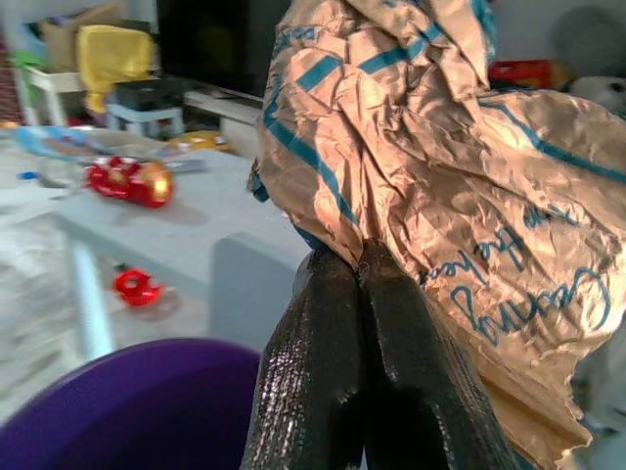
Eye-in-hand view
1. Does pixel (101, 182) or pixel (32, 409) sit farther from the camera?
pixel (101, 182)
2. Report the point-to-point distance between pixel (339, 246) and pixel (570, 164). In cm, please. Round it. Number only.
10
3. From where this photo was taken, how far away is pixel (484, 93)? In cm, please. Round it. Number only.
13
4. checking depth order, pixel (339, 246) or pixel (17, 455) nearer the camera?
pixel (339, 246)
